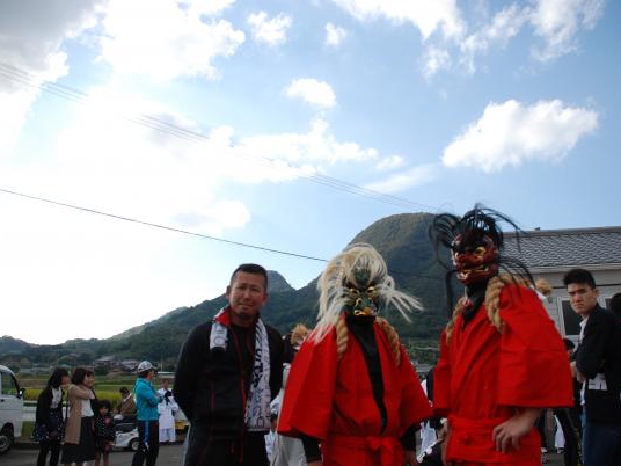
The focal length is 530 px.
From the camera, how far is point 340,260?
3.54 m

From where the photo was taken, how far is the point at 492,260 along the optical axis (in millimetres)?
3134

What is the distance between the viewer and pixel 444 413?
315cm

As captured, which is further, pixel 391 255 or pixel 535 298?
pixel 391 255

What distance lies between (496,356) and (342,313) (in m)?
0.96

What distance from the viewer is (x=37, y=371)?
38866 mm

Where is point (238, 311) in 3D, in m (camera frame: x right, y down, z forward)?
(-0.50, 0.54, 3.67)

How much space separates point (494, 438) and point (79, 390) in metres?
7.66

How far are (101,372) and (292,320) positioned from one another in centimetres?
1547

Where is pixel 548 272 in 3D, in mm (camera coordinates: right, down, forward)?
(6174, 1040, 13715)

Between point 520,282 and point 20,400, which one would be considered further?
point 20,400

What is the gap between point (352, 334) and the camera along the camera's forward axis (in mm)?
3292

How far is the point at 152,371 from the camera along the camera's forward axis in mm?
9606

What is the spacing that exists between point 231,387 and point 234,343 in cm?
29

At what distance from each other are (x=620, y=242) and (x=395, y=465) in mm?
16525

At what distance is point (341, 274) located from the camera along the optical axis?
3442 millimetres

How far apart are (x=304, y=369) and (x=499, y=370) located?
1.08 metres

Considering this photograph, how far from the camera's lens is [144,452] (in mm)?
8769

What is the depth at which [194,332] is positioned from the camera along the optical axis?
3.66 meters

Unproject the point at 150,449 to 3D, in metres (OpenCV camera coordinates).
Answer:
(-2.64, 3.56, 8.74)

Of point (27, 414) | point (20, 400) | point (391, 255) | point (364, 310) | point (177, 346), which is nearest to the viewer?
point (364, 310)

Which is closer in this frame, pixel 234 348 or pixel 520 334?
pixel 520 334

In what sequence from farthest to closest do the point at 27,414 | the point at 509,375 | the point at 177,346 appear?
the point at 177,346, the point at 27,414, the point at 509,375
